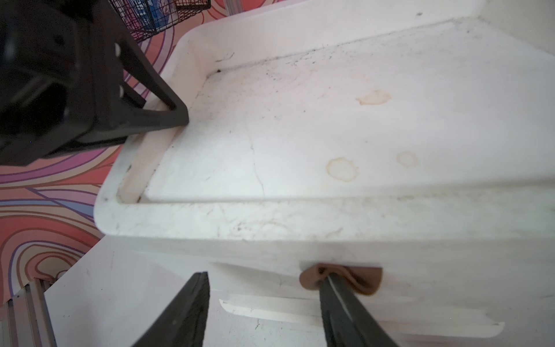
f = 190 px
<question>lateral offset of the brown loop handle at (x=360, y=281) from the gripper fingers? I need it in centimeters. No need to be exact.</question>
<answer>right 4 cm</answer>
